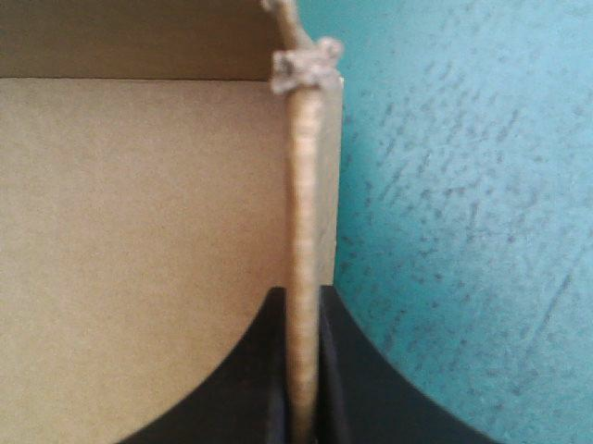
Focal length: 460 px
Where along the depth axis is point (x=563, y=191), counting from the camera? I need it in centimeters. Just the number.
18.6
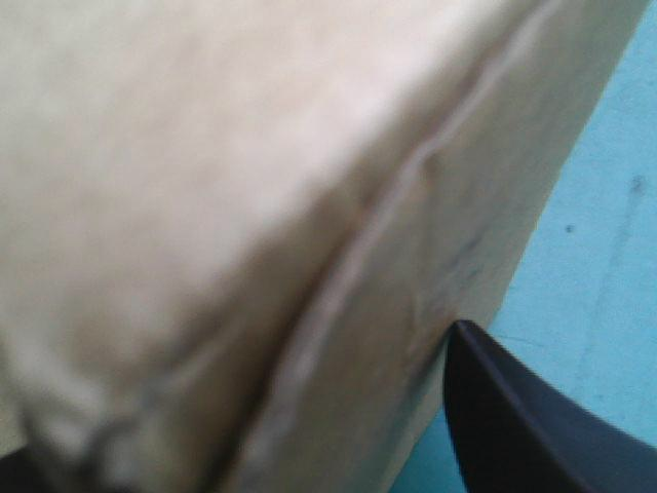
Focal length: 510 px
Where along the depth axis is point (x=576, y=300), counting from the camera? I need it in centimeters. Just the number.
21.1
